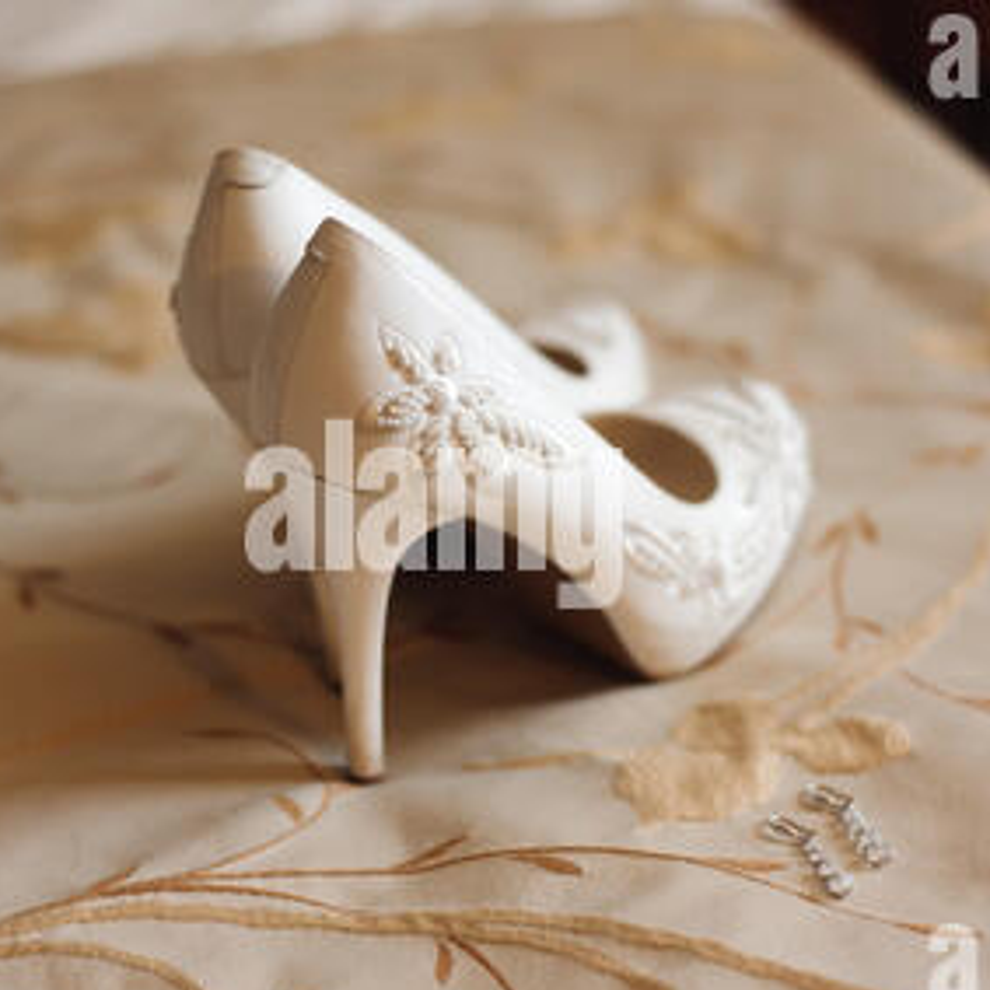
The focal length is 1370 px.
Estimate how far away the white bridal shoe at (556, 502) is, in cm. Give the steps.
Edge pixels: (251, 437), (807, 437)
Real size across the view ≈ 19.8 cm
Size in pixels = 807 − 251 = 556 px
Depth = focal length × real size / size in pixels = 1370 × 19.8 / 556 = 48.8 cm
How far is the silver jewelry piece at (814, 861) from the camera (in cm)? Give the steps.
Edge pixels: (771, 815), (851, 893)
Real size across the view ≈ 3.8 cm
Size in pixels = √((851 − 771)² + (893 − 815)²) = 112 px
Depth = focal length × real size / size in pixels = 1370 × 3.8 / 112 = 46.5 cm
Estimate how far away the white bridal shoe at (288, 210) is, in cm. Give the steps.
Edge pixels: (197, 203), (640, 401)
Real size across the view ≈ 17.7 cm
Size in pixels = √((640 − 197)² + (401 − 203)²) = 485 px
Depth = focal length × real size / size in pixels = 1370 × 17.7 / 485 = 50.0 cm
